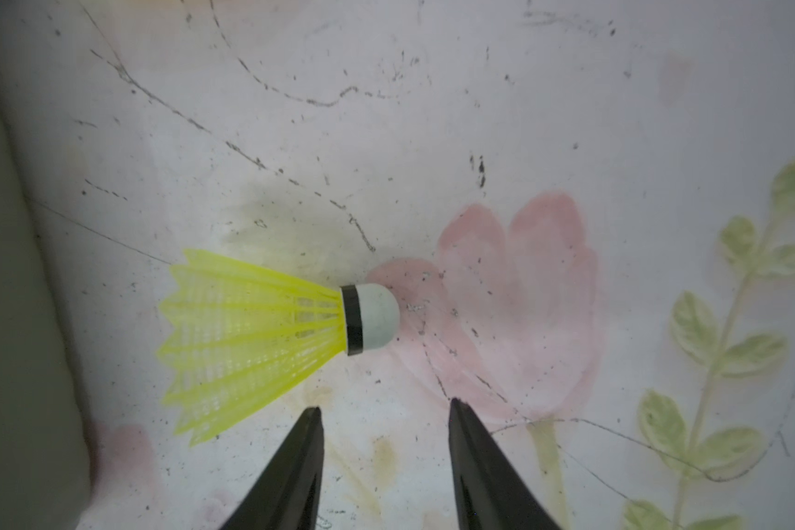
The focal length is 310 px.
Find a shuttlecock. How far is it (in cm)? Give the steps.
Position in the image: (262, 326)
Opposite edges: (227, 257), (295, 384)
Span in the image = √((295 − 227)² + (384 − 257)²) = 144 px
True span ≈ 6.3 cm
Distance from the camera = focal length × true span ÷ span in the image = 310 × 6.3 ÷ 144 = 13.6 cm
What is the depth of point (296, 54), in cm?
13.6
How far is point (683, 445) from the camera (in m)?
0.143
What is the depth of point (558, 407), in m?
0.144
